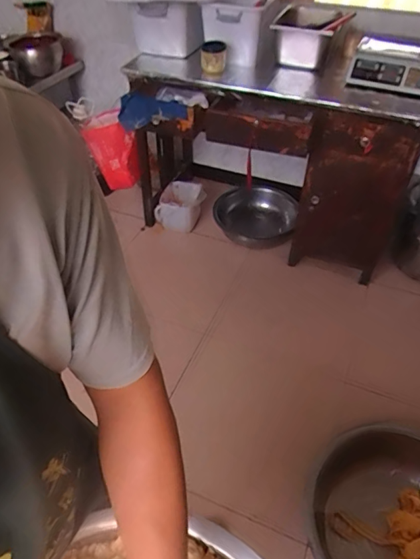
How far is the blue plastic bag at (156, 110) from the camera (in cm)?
173.1
